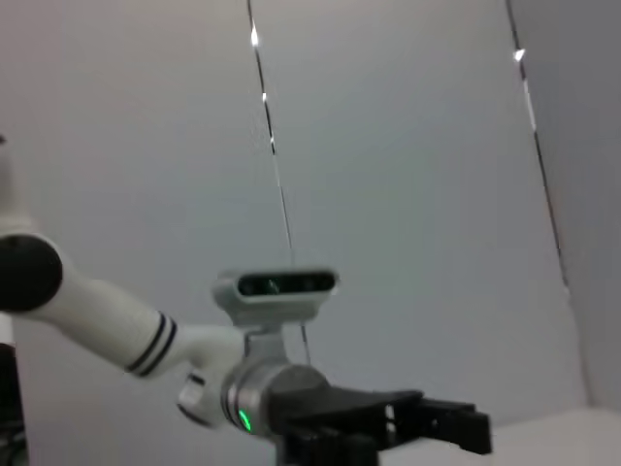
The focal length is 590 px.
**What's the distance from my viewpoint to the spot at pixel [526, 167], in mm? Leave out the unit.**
902

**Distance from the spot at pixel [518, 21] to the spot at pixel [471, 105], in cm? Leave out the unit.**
14.8

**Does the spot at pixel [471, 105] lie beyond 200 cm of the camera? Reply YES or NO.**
NO

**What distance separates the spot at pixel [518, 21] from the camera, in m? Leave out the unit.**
0.911

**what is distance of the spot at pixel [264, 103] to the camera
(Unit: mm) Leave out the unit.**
869

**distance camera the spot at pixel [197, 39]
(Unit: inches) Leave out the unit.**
33.9

